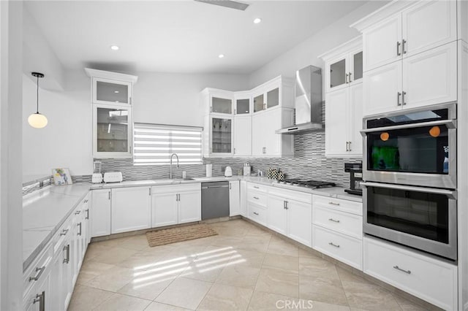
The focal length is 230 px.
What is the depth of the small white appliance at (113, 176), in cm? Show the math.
Edges: (103, 177), (122, 176)
Real size ≈ 33.6 cm
Size in the image = √((122 - 103)² + (177 - 176)²) = 19 px
Distance = focal length × real size / size in the image = 230 × 33.6 / 19 = 406.7 cm
